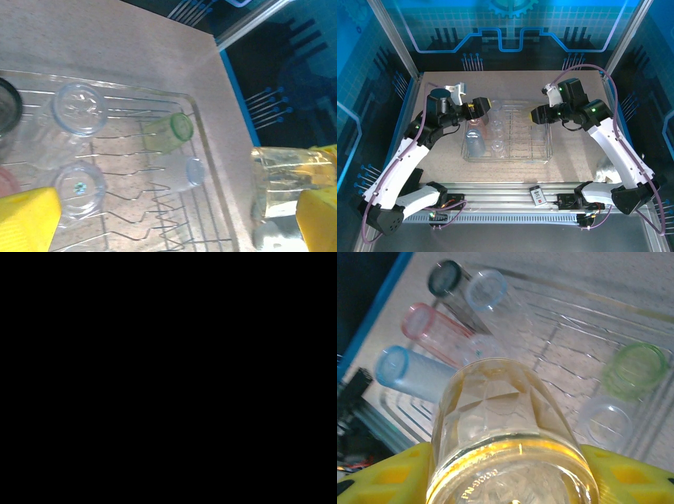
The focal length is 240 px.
Q1. Compute the distance between the fingertips and the amber cup at column 287, row 179. Use cm. Digits only.
A1. 16.6

